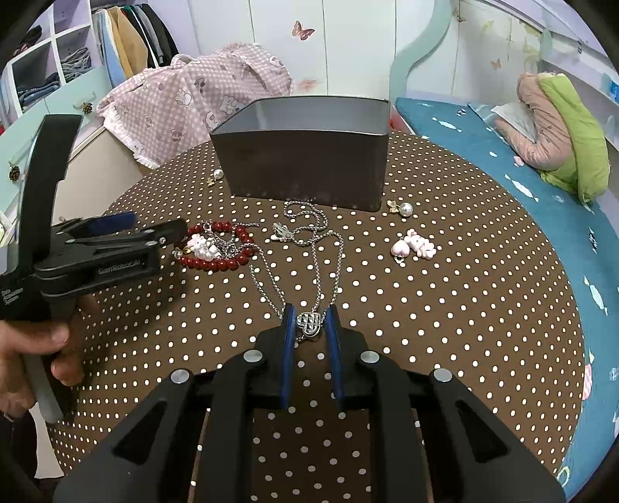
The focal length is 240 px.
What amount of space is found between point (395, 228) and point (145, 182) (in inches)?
12.99

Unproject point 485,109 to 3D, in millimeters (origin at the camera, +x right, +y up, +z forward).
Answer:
(1088, 881, 969)

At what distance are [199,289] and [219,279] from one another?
1.8 centimetres

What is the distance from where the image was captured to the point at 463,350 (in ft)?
0.36

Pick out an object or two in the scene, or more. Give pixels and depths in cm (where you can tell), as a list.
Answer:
- dark metal box [306,154]: 16.4 cm
- pink checked cloth [186,104]: 59.1 cm
- round dotted table [464,310]: 12.8 cm
- chain necklace [310,240]
- blue mat [542,201]

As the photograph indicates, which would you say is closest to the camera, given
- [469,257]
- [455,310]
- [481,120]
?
[455,310]

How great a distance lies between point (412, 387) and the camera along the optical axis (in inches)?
2.42

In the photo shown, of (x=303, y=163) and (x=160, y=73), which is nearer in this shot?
(x=303, y=163)

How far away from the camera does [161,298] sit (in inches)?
6.12

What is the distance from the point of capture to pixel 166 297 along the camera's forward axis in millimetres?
156

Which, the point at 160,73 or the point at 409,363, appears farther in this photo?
the point at 160,73

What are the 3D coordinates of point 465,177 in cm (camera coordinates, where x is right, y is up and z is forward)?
(17.1, 8.2, 21.0)

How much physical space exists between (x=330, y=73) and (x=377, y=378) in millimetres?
1503

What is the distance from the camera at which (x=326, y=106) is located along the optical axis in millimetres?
181

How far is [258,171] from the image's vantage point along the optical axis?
0.19 meters

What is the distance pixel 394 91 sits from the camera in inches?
44.18

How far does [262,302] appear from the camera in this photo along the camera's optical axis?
148 mm

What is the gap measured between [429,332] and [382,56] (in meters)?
1.48
